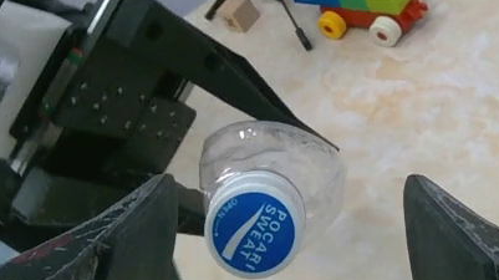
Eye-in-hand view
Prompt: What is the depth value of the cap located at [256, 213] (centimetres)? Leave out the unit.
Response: 15.9

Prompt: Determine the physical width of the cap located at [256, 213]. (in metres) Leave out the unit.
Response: 0.028

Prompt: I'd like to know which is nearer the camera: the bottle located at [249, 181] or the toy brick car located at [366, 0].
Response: bottle

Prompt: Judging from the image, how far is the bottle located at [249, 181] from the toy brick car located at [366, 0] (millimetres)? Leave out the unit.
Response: 352

